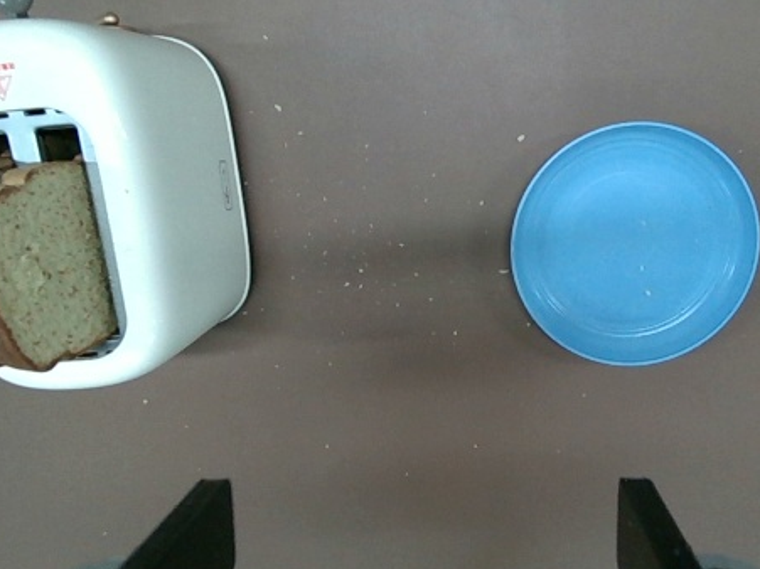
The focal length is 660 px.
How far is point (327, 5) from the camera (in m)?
0.507
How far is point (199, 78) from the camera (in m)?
0.475
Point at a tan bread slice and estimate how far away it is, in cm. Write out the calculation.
Position in the image: (31, 273)
Edges: (10, 172), (49, 367)
Size in the image = √((49 - 10)² + (367 - 172)²) = 199 px
Physical size ≈ 10.6 cm
Depth = focal length · physical size / size in the image = 660 · 10.6 / 199 = 35.2 cm
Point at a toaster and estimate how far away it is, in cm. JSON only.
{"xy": [34, 88], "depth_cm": 36.4}
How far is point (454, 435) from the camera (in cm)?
58.2
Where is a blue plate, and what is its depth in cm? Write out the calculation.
Position in the image: (637, 223)
Edges: (511, 244), (759, 244)
Size in the image = 759 - 511 = 248 px
Physical size ≈ 19.8 cm
Depth = focal length · physical size / size in the image = 660 · 19.8 / 248 = 52.7 cm
